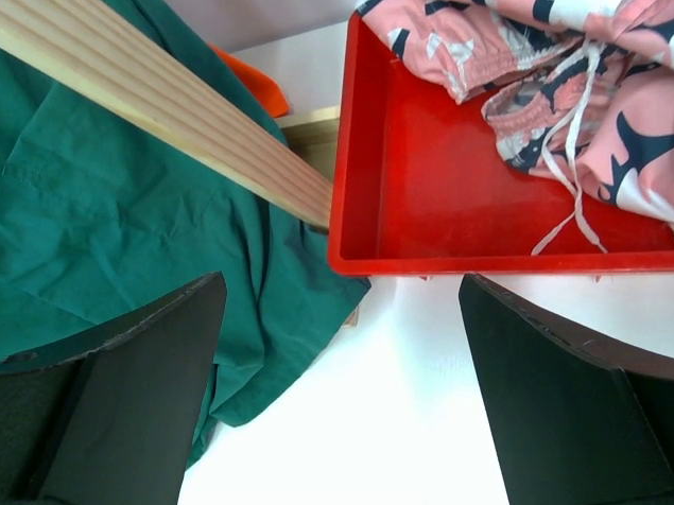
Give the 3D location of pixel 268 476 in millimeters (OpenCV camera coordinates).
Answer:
(-74, 241, 436)

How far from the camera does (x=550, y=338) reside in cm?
8.7

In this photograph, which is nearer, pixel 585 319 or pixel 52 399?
pixel 52 399

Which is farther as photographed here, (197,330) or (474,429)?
(474,429)

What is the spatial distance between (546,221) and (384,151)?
18.5 cm

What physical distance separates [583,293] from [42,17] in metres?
0.405

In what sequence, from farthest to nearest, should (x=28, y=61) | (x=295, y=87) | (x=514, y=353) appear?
(x=295, y=87), (x=28, y=61), (x=514, y=353)

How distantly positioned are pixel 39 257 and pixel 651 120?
1.577 feet

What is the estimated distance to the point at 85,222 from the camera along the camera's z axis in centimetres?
33.1

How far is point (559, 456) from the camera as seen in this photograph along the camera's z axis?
0.084 m

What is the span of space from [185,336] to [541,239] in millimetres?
337

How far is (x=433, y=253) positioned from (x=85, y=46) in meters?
0.317

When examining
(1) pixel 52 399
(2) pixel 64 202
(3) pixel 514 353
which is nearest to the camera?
(1) pixel 52 399

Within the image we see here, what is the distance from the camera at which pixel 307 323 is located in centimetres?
38.4

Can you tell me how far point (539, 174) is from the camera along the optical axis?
1.218 ft

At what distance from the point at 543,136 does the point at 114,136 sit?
359 millimetres

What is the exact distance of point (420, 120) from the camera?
1.482ft

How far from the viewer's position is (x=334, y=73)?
1.755 feet

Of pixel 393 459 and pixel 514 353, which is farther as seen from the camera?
pixel 393 459

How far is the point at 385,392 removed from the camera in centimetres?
40.1

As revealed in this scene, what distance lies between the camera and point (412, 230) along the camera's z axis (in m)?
0.422

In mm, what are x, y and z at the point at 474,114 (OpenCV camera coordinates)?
(145, -146, 424)

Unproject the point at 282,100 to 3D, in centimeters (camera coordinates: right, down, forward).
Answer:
(-6.8, -19.3, 51.8)
